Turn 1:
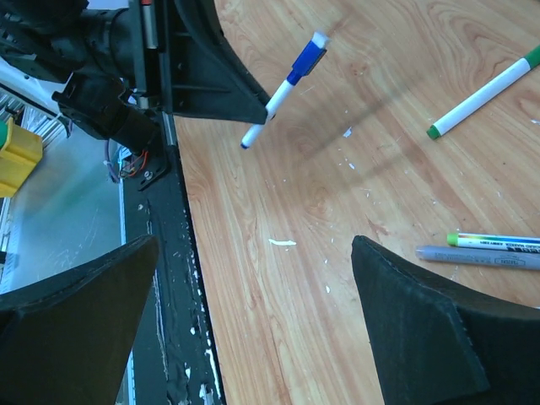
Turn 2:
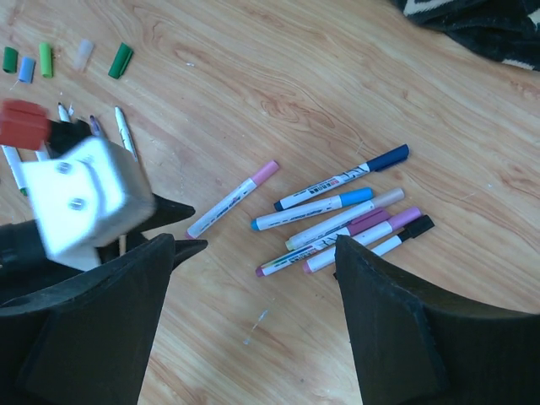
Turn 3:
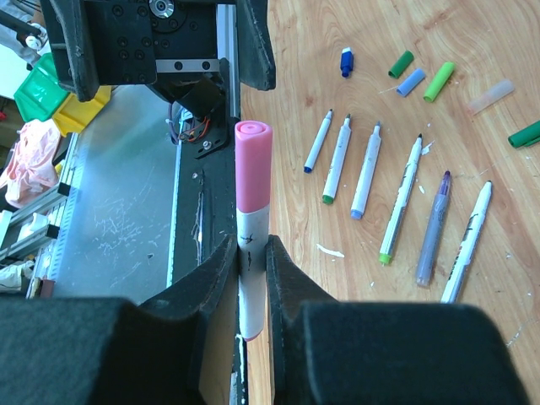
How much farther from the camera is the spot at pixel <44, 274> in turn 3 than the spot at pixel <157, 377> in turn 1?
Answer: 31.8 centimeters
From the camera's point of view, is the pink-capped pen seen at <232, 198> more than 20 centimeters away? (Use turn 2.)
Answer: yes
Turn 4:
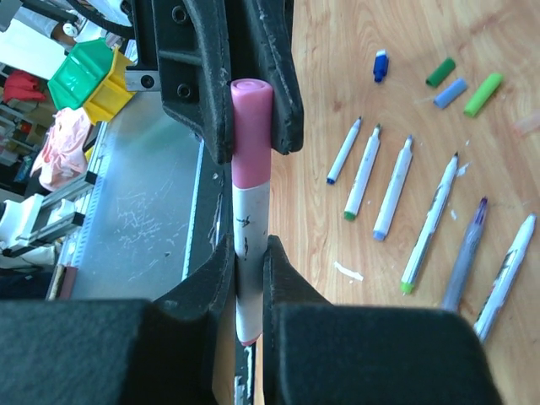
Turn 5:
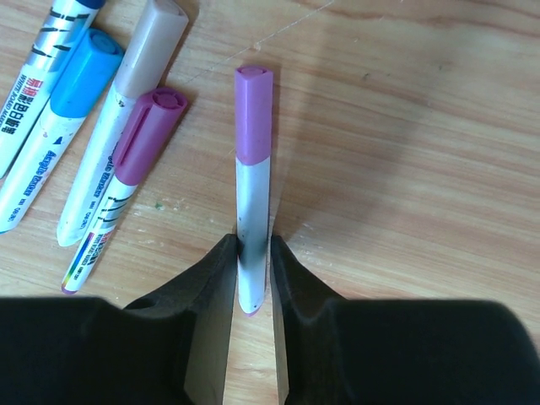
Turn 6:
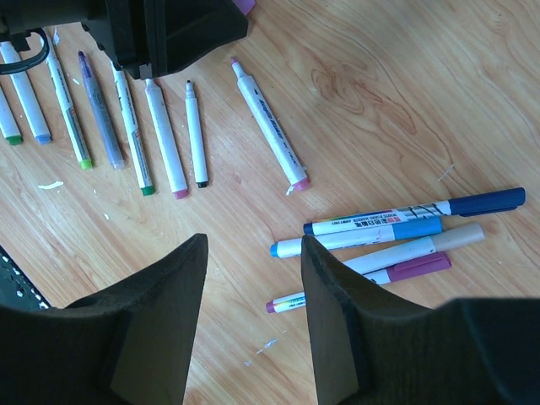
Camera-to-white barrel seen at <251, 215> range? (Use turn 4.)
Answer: around 10.7 centimeters
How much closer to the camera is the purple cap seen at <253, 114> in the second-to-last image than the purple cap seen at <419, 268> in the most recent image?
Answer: 12.2 centimeters
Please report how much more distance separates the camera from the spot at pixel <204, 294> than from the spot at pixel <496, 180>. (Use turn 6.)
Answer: around 8.3 centimeters
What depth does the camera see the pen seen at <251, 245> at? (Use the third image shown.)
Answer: around 12.6 centimeters
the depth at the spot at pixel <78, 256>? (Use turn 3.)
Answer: around 63.3 centimeters
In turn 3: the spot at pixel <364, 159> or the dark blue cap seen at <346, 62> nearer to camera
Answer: the spot at pixel <364, 159>
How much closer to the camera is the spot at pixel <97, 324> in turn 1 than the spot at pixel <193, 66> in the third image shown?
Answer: 13.8 centimeters
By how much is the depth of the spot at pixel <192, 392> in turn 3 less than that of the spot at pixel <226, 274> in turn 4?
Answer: 3.3 centimeters
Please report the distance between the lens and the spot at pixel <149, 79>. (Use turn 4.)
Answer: around 15.1 centimeters
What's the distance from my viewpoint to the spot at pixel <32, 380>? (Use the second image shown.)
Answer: around 6.4 centimeters
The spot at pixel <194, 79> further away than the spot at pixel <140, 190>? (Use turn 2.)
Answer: yes
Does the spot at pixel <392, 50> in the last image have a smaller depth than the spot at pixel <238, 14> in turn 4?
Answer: no
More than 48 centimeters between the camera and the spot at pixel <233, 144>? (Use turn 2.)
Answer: no
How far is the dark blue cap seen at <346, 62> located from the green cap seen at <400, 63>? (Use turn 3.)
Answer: around 7.1 centimeters
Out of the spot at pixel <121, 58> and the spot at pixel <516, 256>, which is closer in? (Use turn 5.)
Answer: the spot at pixel <121, 58>
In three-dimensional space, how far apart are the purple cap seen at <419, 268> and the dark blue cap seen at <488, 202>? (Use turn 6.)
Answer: around 6.1 centimeters
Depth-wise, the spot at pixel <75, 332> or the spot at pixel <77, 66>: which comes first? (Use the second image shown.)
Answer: the spot at pixel <75, 332>
